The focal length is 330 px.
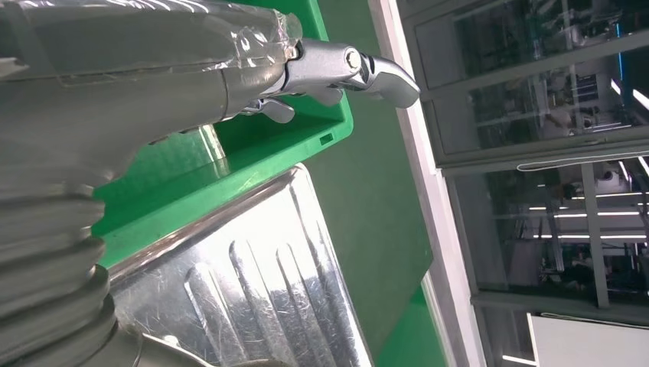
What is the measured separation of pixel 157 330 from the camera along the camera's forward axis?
0.703ft

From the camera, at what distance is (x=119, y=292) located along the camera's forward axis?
198 mm
